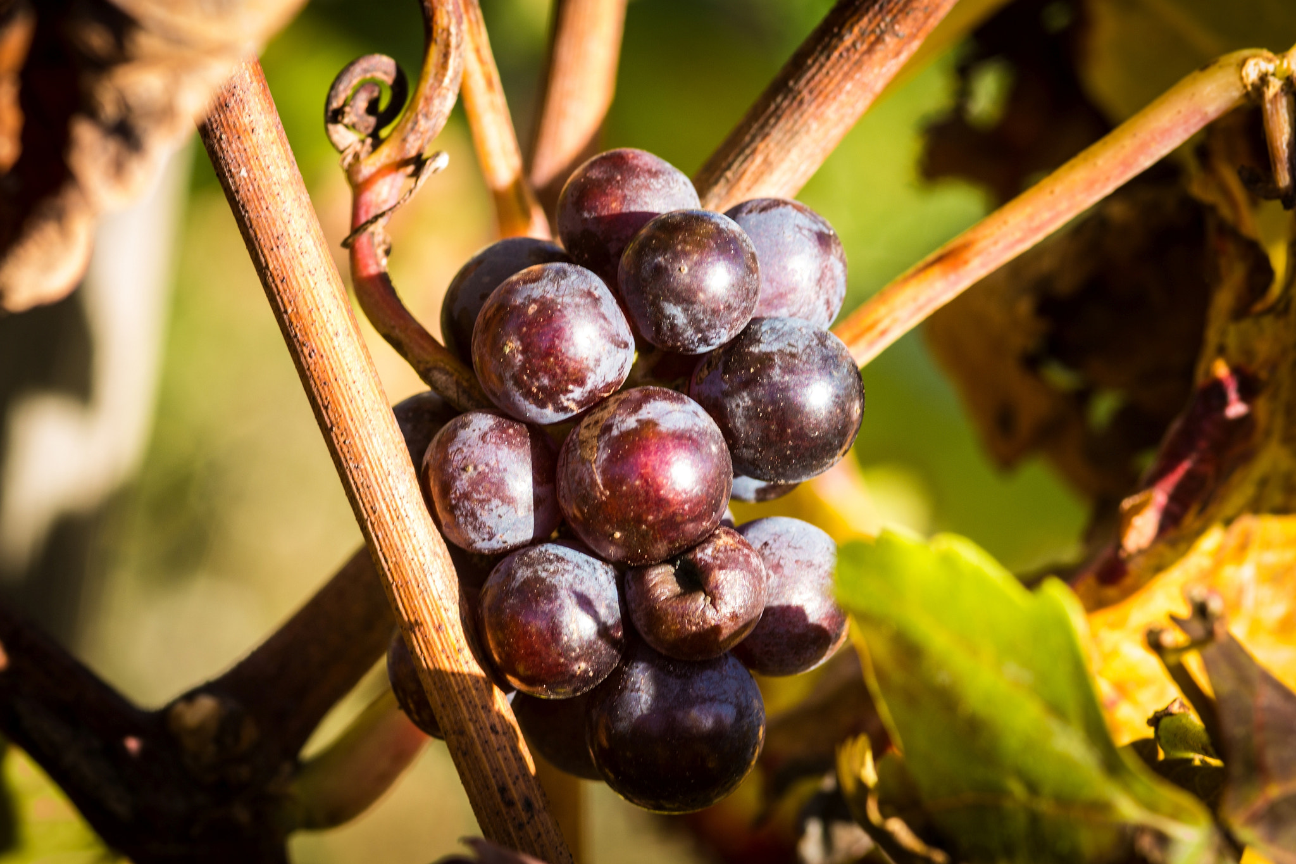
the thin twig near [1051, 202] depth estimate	105 millimetres.
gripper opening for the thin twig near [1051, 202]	5 millimetres.
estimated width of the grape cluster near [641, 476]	34 millimetres.
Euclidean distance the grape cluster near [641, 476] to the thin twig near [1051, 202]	51 millimetres.
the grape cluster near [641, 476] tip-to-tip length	52 millimetres.
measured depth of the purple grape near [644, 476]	85 millimetres.
